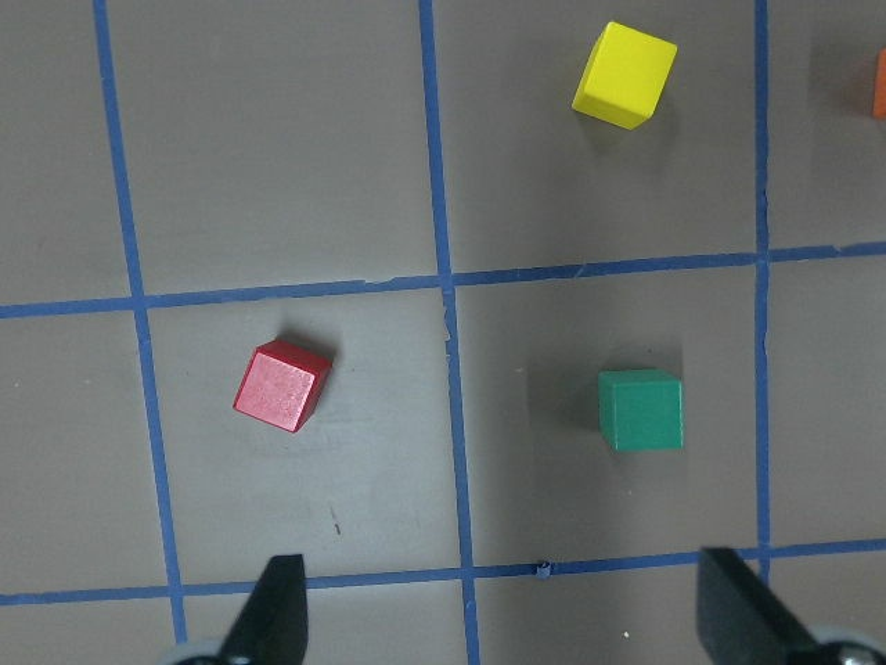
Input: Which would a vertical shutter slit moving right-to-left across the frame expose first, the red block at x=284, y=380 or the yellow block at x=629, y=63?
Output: the yellow block
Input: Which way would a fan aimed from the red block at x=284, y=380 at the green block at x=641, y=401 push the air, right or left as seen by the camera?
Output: right
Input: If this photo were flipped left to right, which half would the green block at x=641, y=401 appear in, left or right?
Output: left
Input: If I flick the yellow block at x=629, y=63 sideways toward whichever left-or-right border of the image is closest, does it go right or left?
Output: right
